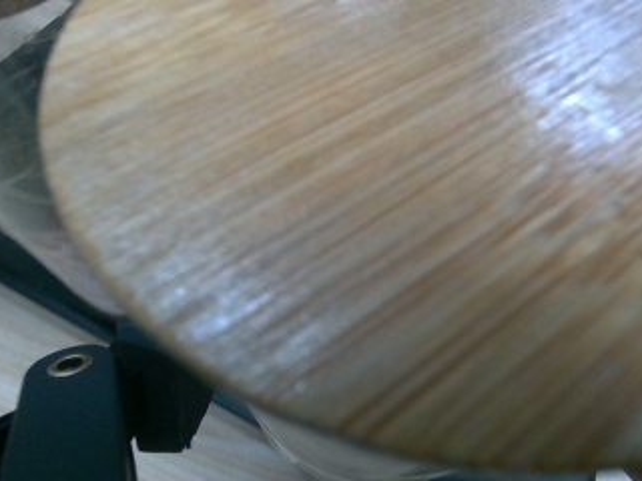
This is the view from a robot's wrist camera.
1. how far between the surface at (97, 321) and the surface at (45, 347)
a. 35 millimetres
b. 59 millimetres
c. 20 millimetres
a
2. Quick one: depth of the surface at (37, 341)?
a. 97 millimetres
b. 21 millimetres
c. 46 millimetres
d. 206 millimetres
d
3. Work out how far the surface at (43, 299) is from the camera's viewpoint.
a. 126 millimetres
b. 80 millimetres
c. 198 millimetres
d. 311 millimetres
c
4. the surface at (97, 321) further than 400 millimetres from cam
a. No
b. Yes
a
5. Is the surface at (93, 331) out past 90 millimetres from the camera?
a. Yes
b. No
a
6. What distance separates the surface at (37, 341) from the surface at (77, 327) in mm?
18 millimetres
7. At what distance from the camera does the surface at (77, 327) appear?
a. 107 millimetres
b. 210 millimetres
b
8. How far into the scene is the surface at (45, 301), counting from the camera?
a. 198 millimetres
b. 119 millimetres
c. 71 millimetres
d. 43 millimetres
a
